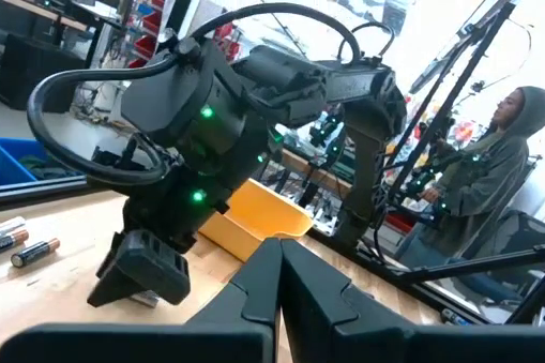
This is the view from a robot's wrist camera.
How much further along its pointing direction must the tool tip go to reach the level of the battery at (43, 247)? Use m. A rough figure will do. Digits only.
0.20
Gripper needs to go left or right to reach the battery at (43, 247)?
left
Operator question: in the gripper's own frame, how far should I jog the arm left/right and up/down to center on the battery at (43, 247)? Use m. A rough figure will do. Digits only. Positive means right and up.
(-0.21, -0.11)
